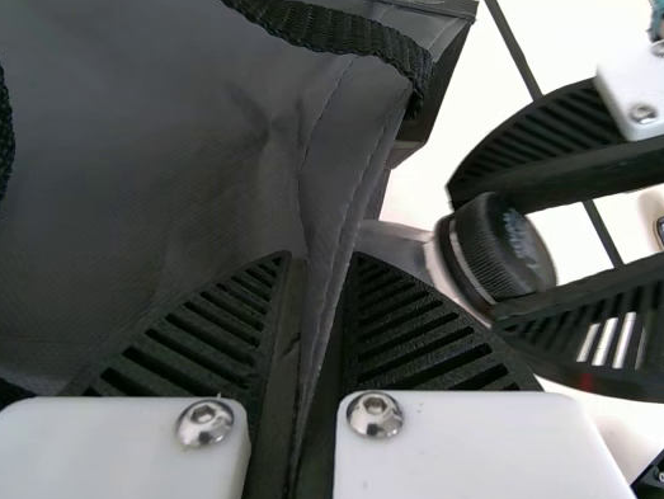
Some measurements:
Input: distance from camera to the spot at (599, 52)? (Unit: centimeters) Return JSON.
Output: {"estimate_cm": 55.8}
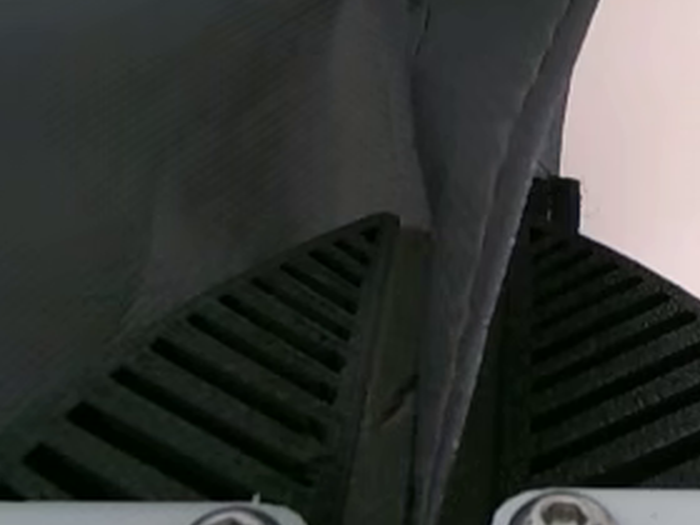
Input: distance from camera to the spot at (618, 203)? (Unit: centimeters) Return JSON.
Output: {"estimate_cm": 38.2}
